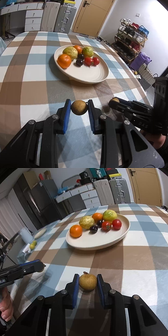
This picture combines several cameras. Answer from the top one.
- the plate located at <94, 76> z-depth: 10.4 inches
- d(the spot at pixel <116, 123>, the plate located at <94, 76>): 8.0 inches
- the spot at pixel <113, 47> farther than the spot at pixel <61, 73> by: 56.6 inches
